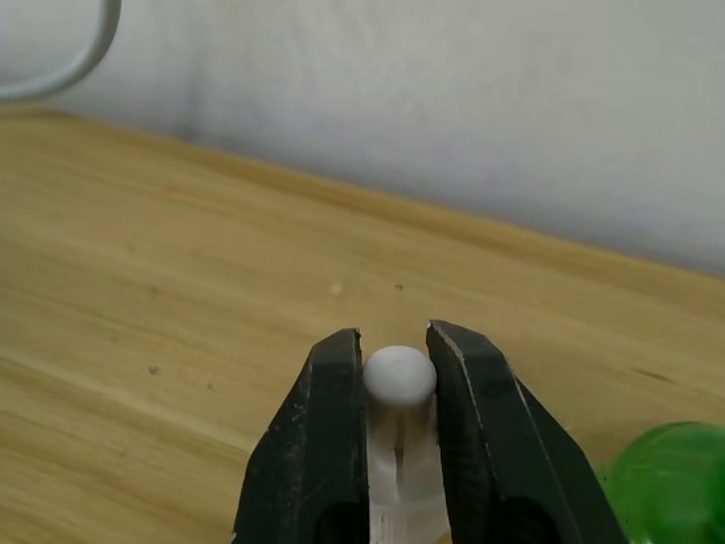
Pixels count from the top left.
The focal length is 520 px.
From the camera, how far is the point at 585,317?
Around 17.1 cm.
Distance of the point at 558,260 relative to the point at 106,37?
Around 19.2 cm.
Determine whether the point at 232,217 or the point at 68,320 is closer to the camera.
The point at 68,320.
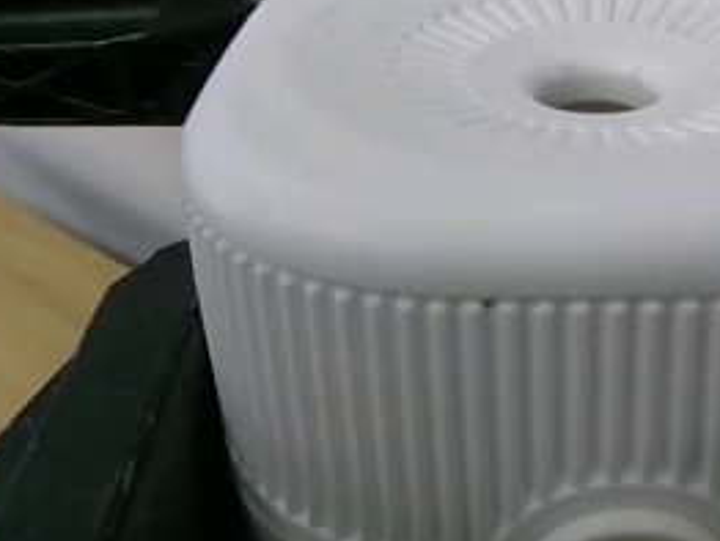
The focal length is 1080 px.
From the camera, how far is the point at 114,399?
Around 7.2 cm.
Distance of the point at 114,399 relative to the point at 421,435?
Around 2.1 cm.
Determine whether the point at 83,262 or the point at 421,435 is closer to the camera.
The point at 421,435.
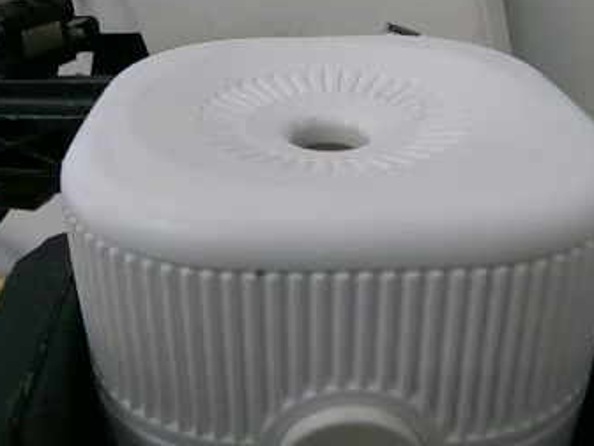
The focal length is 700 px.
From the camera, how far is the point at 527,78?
Around 8.5 cm.
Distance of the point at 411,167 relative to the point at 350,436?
Around 2.5 cm.
